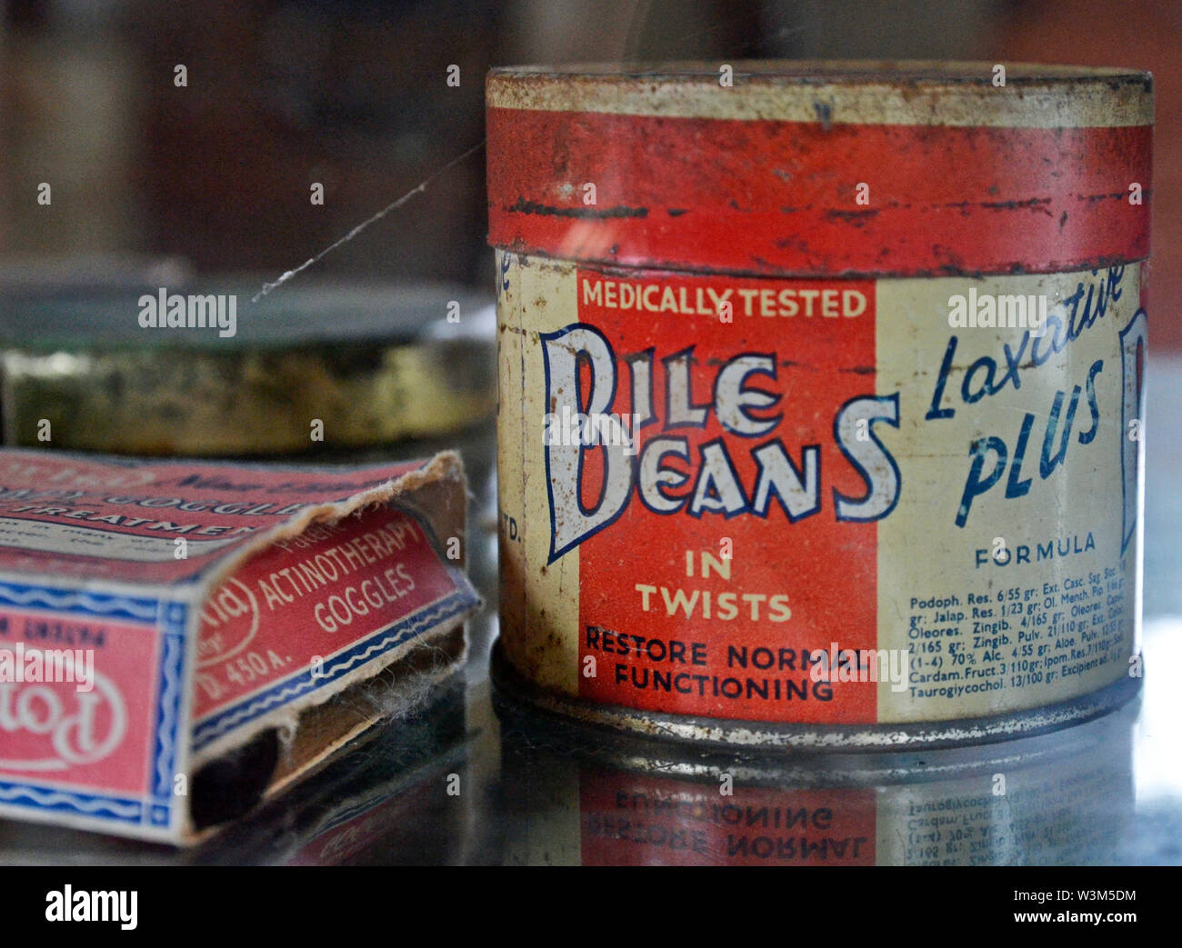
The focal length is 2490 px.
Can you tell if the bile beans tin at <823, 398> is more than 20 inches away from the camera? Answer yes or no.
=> No
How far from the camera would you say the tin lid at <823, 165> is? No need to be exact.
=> 12 inches or so.
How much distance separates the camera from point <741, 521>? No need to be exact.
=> 12 inches, roughly.
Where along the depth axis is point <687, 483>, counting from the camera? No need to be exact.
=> Its depth is about 12 inches.
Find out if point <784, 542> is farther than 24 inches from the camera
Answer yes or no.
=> No
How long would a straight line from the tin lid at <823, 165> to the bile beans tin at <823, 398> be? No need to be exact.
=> About 1 inch.
